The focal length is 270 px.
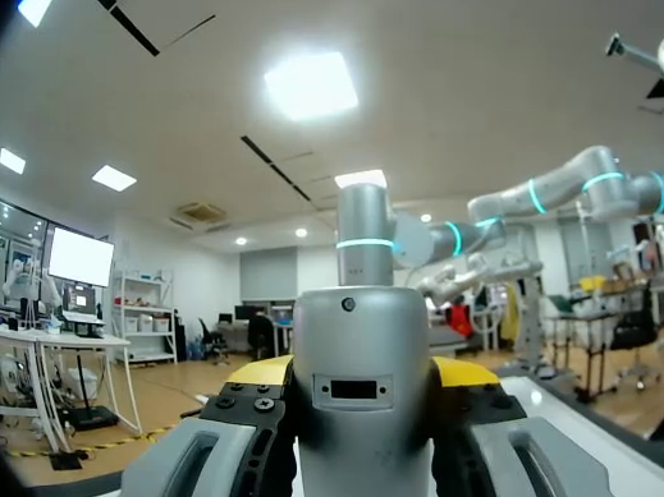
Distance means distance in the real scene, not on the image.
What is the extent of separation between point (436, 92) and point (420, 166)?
4.069 feet

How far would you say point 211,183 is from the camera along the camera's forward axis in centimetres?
324.3

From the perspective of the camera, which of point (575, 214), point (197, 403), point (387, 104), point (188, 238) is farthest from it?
point (188, 238)

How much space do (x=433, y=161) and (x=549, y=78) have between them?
1.72m

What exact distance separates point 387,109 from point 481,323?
3833 mm

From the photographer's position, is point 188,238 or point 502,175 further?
point 188,238

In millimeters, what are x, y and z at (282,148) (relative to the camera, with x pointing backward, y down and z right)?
(-2694, -1039, -546)

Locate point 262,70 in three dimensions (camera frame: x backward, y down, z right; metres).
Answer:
(-1.658, -1.303, -0.559)

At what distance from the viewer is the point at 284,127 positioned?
2.35m

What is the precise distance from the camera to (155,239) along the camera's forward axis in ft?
14.24

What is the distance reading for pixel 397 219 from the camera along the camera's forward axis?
1.614 ft

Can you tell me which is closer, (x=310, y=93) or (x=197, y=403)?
(x=310, y=93)

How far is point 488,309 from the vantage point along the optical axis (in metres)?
4.07

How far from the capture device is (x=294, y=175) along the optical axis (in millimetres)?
3253

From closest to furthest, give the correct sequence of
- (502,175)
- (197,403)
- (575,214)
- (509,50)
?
(509,50), (197,403), (502,175), (575,214)

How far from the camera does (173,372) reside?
10.955ft

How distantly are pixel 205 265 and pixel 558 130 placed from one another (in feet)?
20.97

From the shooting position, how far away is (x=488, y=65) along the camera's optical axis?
4.831ft

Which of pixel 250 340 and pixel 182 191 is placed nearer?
pixel 182 191

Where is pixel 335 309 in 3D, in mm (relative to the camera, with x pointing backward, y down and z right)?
(-80, 18, 1)

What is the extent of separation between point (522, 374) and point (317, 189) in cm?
339.2

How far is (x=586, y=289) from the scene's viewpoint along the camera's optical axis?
9.870 feet

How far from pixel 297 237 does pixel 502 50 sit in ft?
15.04
